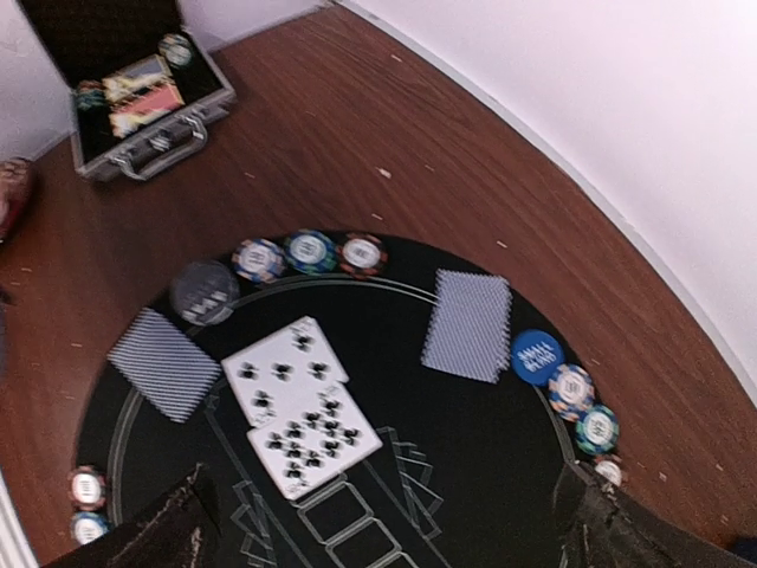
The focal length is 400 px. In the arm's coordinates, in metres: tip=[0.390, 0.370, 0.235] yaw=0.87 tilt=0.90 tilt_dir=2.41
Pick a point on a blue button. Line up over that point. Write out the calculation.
Blue button: pixel (537, 352)
Spot straight below the gripper: (381, 482)
Error right in the picture ≈ 0.134 m
Error up in the picture ≈ 0.100 m
Picture right, in the arm's axes = (cos(yaw), sin(yaw)) = (cos(0.87), sin(0.87)) = (0.645, 0.764)
Picture up, in the arm's axes = (-sin(yaw), cos(yaw)) = (-0.764, 0.645)
Move = error right * picture right + error up * picture up = 0.134 * (0.645, 0.764) + 0.100 * (-0.764, 0.645) = (0.010, 0.167) m
Target = tip + move = (0.390, 0.370) + (0.010, 0.167) = (0.400, 0.537) m
Length of the move = sqrt(0.010^2 + 0.167^2) = 0.167 m
Lined up to begin with (within 0.02 m)? 0.167 >= 0.02, so no
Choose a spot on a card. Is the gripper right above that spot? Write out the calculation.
Card: pixel (324, 434)
Spot straight below the gripper: (381, 482)
Error right in the picture ≈ -0.044 m
Error up in the picture ≈ 0.038 m
Picture right, in the arm's axes = (cos(yaw), sin(yaw)) = (cos(0.87), sin(0.87)) = (0.645, 0.764)
Picture up, in the arm's axes = (-sin(yaw), cos(yaw)) = (-0.764, 0.645)
Move = error right * picture right + error up * picture up = -0.044 * (0.645, 0.764) + 0.038 * (-0.764, 0.645) = (-0.057, -0.009) m
Target = tip + move = (0.390, 0.370) + (-0.057, -0.009) = (0.333, 0.361) m
Length of the move = sqrt((-0.057)^2 + (-0.009)^2) = 0.058 m
Lined up (within 0.02 m)? 0.058 >= 0.02, so no
